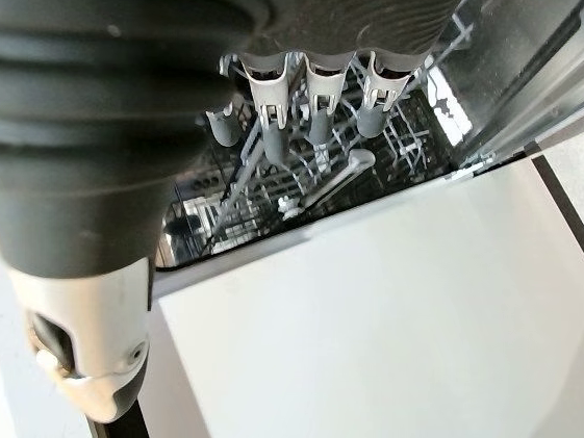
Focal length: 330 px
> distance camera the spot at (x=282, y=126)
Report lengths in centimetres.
16.7 centimetres.
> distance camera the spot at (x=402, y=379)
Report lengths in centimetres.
30.5 centimetres.
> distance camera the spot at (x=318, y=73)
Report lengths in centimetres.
13.9 centimetres.
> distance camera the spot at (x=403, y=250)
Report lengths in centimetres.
35.5 centimetres.
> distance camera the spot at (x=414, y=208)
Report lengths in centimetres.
38.3 centimetres.
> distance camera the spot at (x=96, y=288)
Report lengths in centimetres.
6.0 centimetres.
